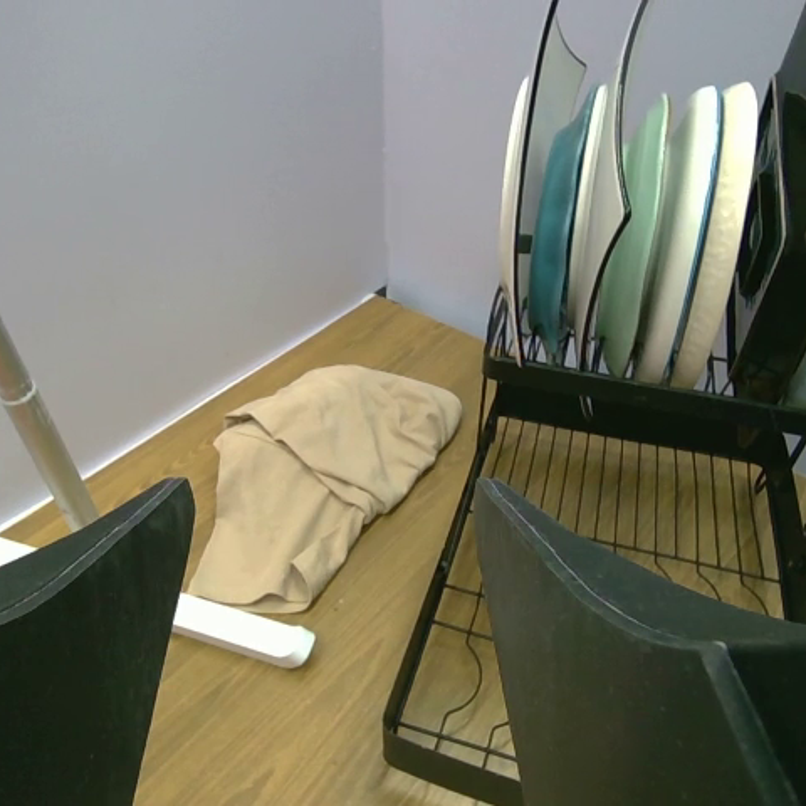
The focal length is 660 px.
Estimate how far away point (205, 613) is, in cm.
56.8
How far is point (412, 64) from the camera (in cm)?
80.3
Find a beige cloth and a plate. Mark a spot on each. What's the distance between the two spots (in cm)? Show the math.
Beige cloth: pixel (318, 457), depth: about 68.8 cm
Plate: pixel (696, 138), depth: about 37.3 cm
Difference across the image: about 31.2 cm
Depth difference = 68.8 - 37.3 = 31.5 cm
Distance = sqrt(difference across the image^2 + depth difference^2) = sqrt(31.2^2 + 31.5^2) = 44.3 cm
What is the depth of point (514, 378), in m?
0.448
